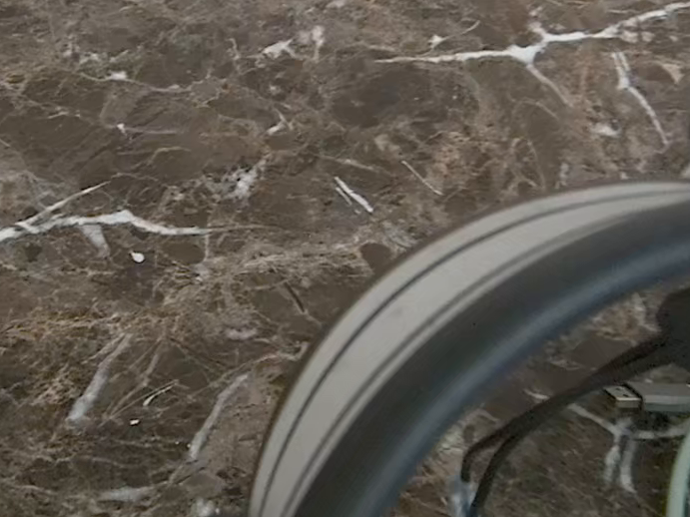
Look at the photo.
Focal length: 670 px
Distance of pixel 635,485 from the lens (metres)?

Pixel 635,485 sits about 0.340 metres away.

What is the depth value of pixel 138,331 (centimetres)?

Looks like 30.7 centimetres.

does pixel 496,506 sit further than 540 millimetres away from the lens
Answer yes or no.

No.

